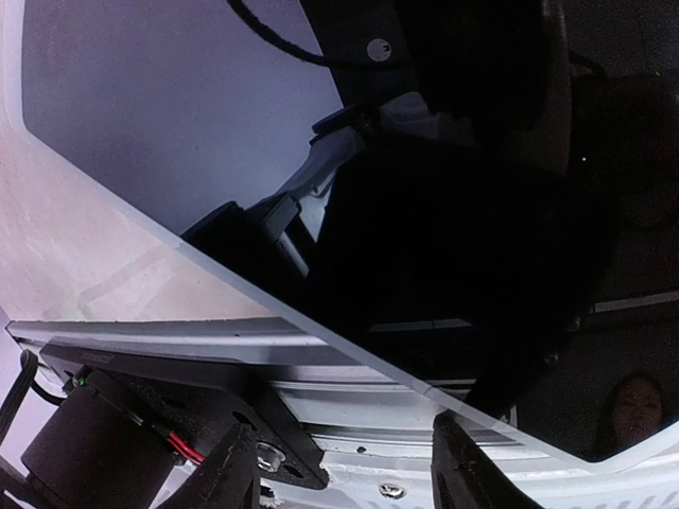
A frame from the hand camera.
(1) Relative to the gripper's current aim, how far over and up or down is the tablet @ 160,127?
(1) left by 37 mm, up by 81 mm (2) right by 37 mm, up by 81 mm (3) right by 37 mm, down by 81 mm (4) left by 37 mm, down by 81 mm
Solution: 1
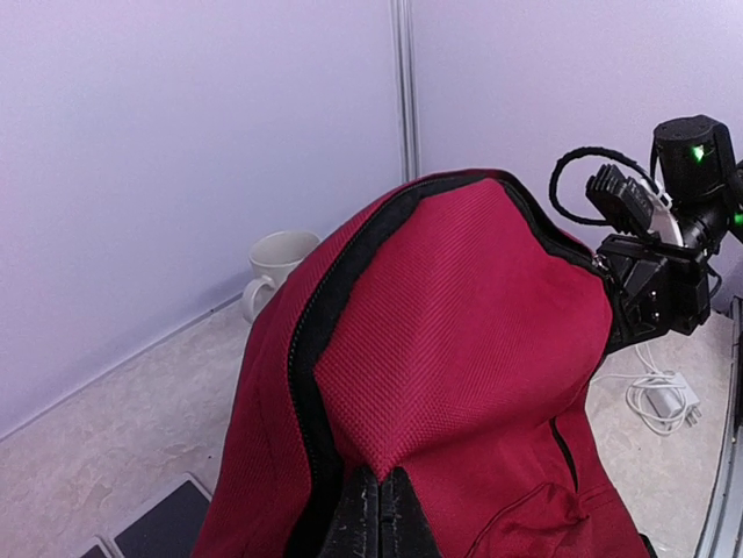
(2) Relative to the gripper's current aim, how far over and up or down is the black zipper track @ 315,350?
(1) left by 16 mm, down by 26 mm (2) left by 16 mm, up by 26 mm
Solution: 2
